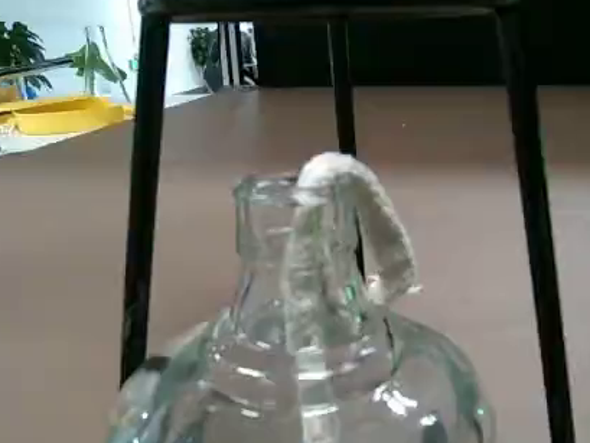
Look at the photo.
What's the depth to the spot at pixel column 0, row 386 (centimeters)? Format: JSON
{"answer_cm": 21.6}
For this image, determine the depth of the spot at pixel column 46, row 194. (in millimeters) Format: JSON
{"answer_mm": 491}
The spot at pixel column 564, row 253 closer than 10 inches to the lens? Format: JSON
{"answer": false}
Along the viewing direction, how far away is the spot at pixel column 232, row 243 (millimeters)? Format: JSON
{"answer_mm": 350}
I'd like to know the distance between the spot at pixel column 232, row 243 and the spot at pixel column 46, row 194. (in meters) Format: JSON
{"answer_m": 0.223}
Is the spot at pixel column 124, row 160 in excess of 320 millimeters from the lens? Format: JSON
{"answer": true}
